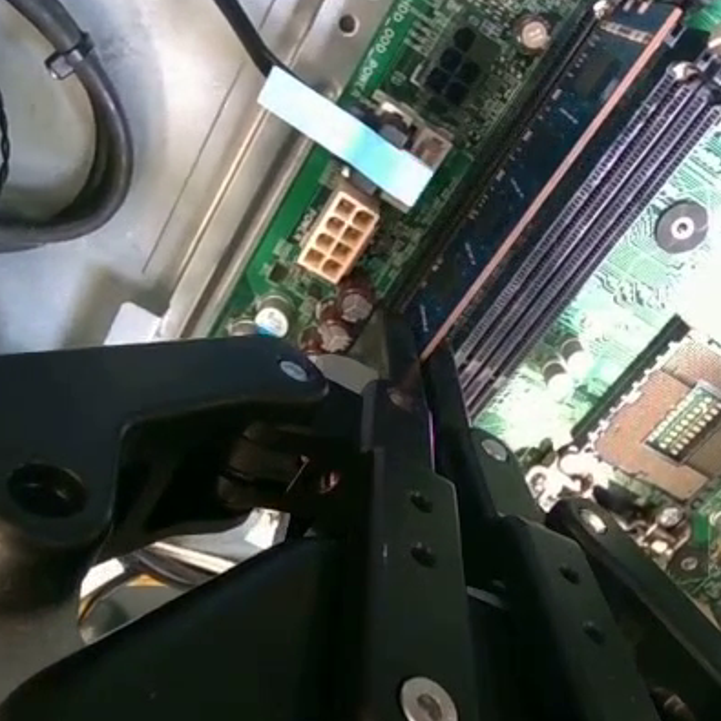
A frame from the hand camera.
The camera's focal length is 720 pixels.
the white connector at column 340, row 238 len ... 0.020m
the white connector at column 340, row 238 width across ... 0.012m
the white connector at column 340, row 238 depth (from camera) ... 0.151m
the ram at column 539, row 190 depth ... 0.133m
